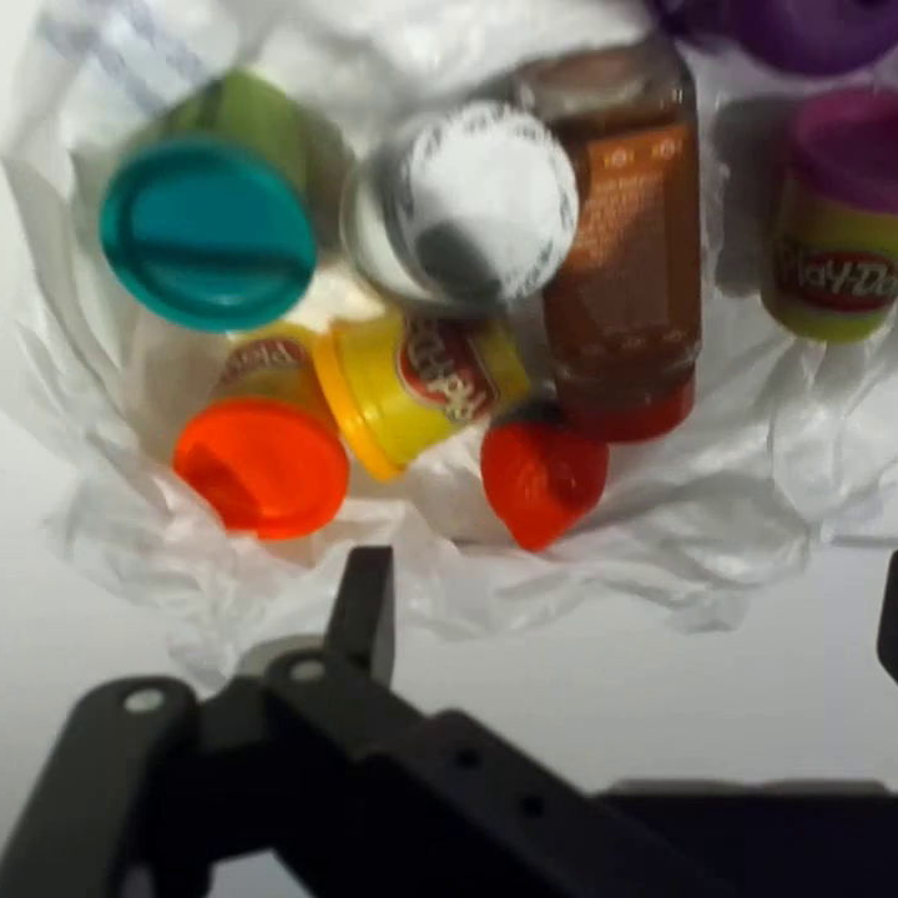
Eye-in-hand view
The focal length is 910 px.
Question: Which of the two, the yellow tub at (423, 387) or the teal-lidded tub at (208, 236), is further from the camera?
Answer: the yellow tub

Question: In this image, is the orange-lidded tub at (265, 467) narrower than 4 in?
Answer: yes

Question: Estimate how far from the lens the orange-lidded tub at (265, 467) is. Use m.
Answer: ~0.270 m

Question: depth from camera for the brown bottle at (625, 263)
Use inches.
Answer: ~9.1 in

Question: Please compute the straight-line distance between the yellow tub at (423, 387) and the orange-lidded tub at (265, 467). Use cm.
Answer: ~5.2 cm

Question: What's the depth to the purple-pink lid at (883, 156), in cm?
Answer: ~23.4 cm

